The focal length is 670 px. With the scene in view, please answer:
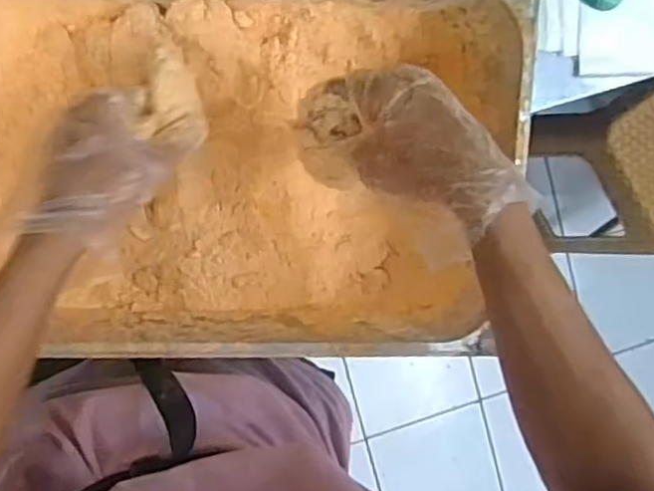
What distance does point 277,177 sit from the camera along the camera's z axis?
64.3 cm

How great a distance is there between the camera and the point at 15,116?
60.0cm

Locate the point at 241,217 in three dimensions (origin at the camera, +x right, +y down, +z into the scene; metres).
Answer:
(-0.079, -0.026, 0.611)

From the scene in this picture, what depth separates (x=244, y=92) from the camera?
2.026 feet

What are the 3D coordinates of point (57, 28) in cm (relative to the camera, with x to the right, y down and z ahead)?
(-25.1, -20.3, 59.9)

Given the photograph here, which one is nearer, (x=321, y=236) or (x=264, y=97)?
(x=264, y=97)

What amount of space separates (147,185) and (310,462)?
0.706 ft

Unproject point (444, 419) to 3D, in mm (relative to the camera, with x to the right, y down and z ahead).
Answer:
(303, 459, 1828)

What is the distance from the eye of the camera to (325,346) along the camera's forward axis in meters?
0.565

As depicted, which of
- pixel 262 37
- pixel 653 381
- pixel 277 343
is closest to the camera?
pixel 277 343

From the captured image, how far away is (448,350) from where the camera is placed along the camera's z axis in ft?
1.954

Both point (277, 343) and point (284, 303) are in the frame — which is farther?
point (284, 303)

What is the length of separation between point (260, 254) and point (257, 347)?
0.336 ft

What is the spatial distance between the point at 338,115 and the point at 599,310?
1.785 metres

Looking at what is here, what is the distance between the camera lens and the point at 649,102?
1253 millimetres

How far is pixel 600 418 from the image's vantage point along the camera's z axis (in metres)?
0.436

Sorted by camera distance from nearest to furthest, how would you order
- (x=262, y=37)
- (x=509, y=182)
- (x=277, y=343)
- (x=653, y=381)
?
(x=509, y=182)
(x=277, y=343)
(x=262, y=37)
(x=653, y=381)

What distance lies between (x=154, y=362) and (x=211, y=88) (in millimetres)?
250

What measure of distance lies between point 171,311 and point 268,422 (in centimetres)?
15.9

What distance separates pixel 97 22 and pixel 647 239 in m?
1.099

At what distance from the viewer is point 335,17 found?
2.028ft

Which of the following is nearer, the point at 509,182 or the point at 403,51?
the point at 509,182

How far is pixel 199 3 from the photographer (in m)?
0.584
